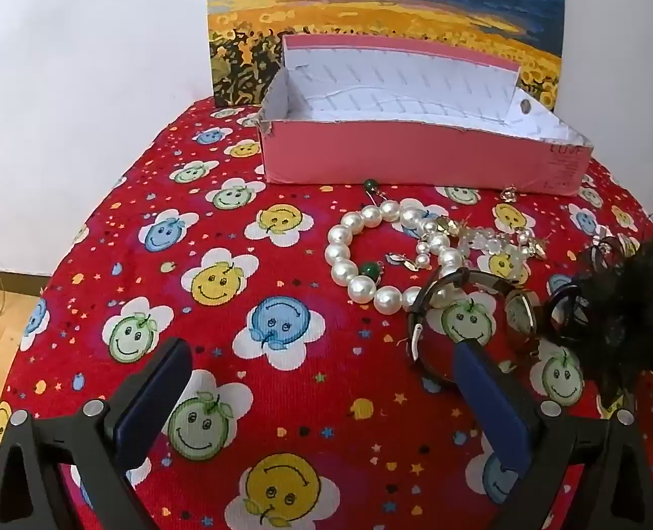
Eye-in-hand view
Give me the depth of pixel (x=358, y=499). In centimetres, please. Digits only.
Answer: 8.8
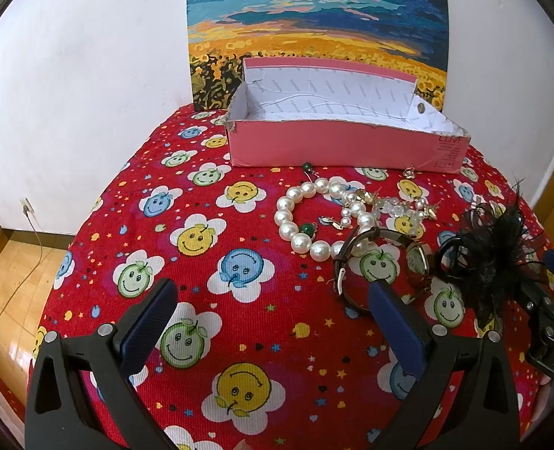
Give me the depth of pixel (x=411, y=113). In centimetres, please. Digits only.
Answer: 30.7
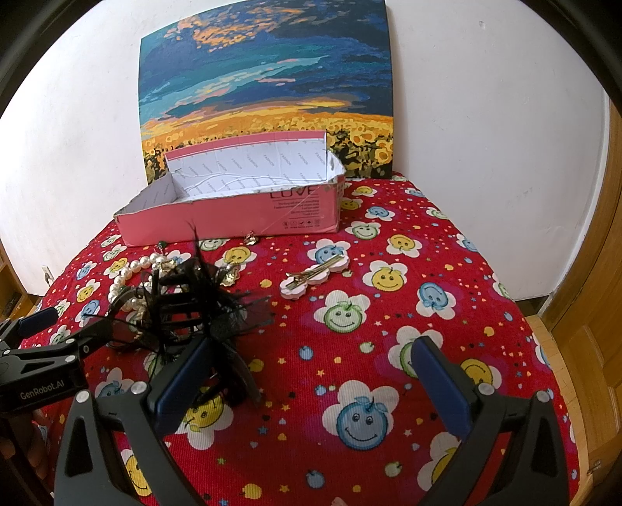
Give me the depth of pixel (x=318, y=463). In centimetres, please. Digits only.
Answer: 8.5
